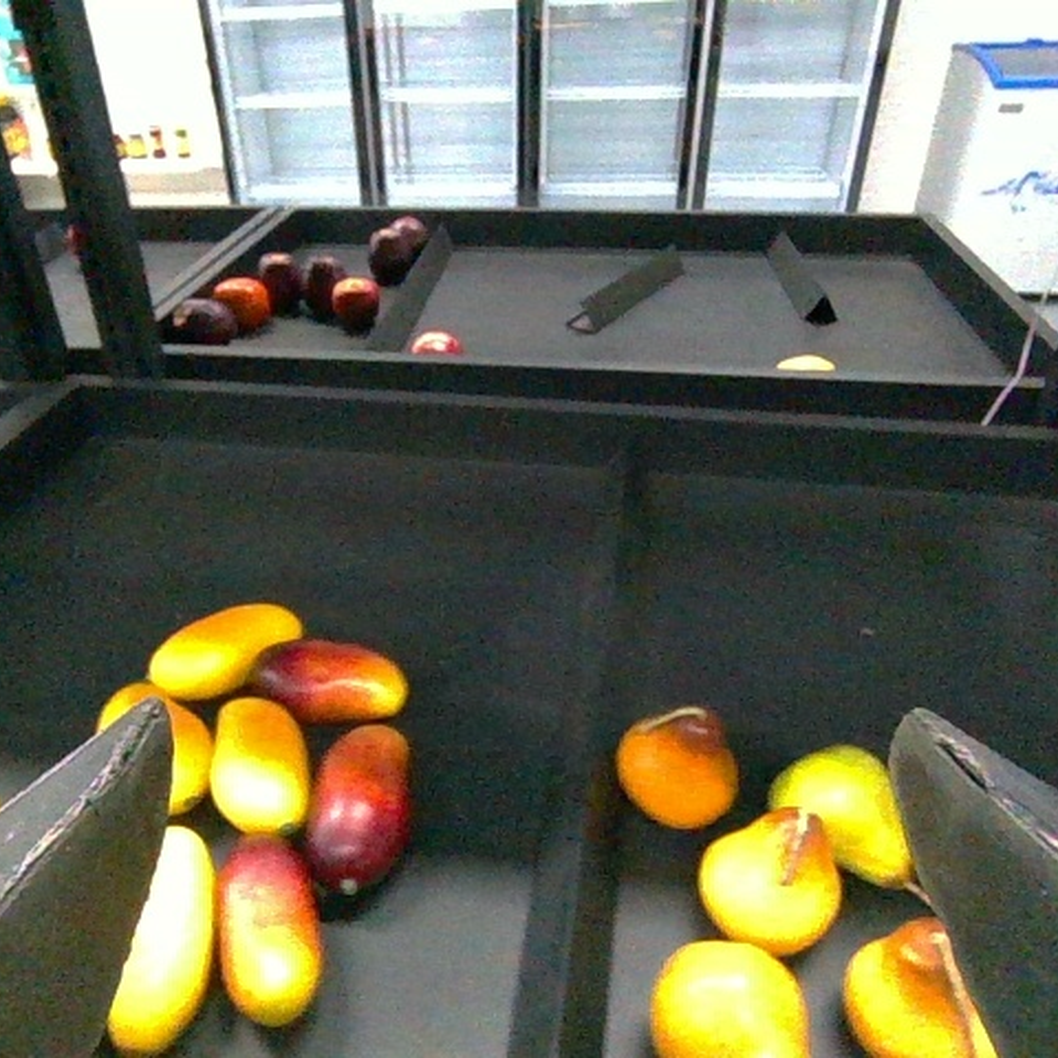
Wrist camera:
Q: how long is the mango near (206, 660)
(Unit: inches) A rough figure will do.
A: 5 inches
